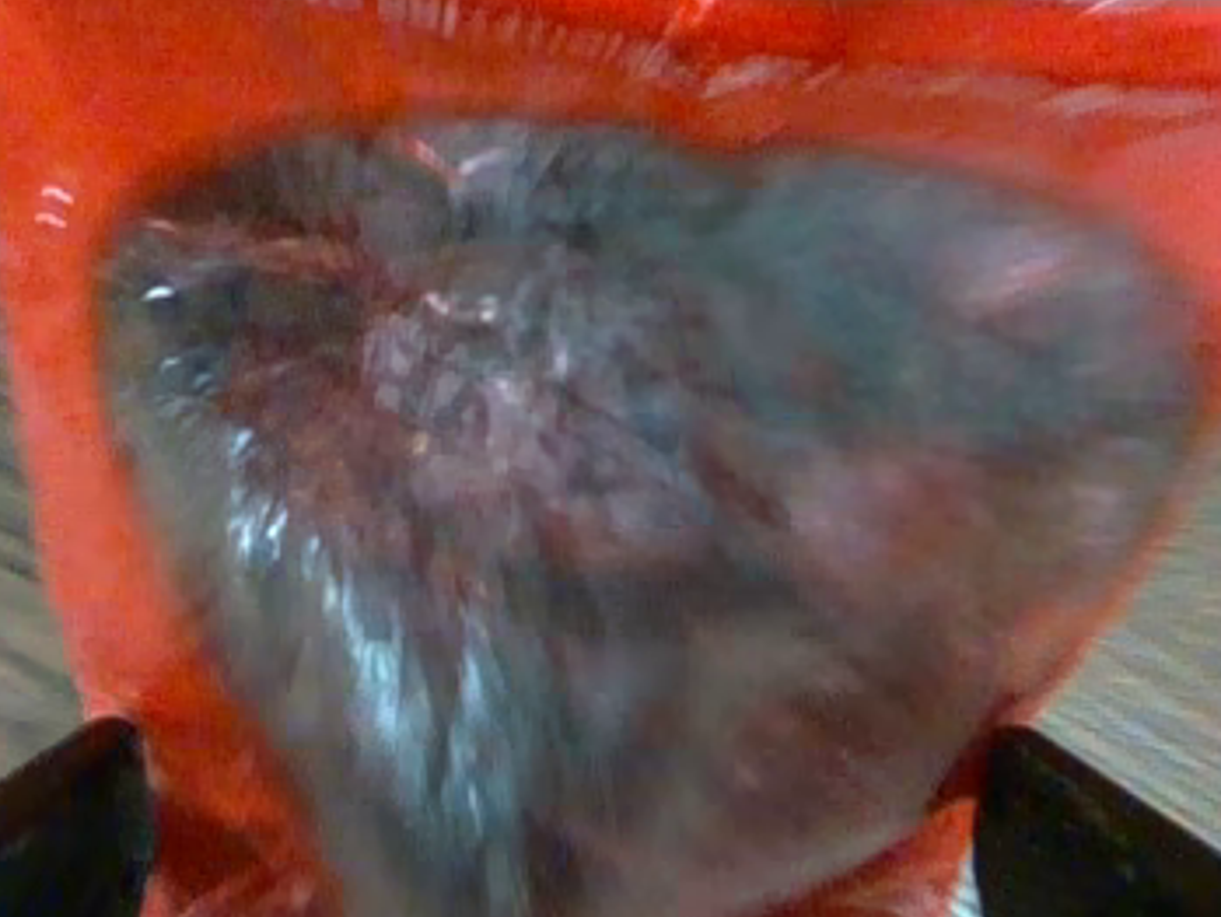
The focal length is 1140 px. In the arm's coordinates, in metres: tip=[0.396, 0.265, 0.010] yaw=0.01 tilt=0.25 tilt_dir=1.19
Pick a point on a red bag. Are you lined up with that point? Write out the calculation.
Red bag: pixel (211, 8)
Where the gripper would land: (546, 733)
Error right in the picture: about -0.028 m
Error up in the picture: about 0.063 m
Picture right, in the arm's axes = (cos(yaw), sin(yaw)) = (cos(0.01), sin(0.01)) = (1.000, 0.010)
Picture up, in the arm's axes = (-sin(yaw), cos(yaw)) = (-0.010, 1.000)
Move = error right * picture right + error up * picture up = -0.028 * (1.000, 0.010) + 0.063 * (-0.010, 1.000) = (-0.029, 0.063) m
Goal = tip + move = (0.396, 0.265) + (-0.029, 0.063) = (0.367, 0.328) m
Length of the move = sqrt((-0.029)^2 + 0.063^2) = 0.069 m
Lined up (within 0.02 m)? 0.069 >= 0.02, so no
